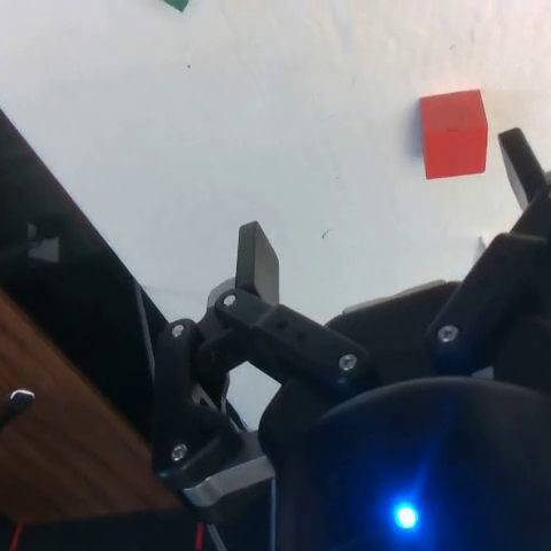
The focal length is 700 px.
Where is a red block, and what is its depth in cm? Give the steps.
Position in the image: (452, 134)
Edge pixels: (451, 94), (458, 176)
Apparent size = √((458 − 451)² + (176 − 94)²) = 82 px
Real size ≈ 6.8 cm
Depth = focal length × real size ÷ apparent size = 700 × 6.8 ÷ 82 = 58.0 cm
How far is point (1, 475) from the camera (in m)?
1.23
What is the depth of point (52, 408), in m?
1.06
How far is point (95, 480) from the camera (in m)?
1.22
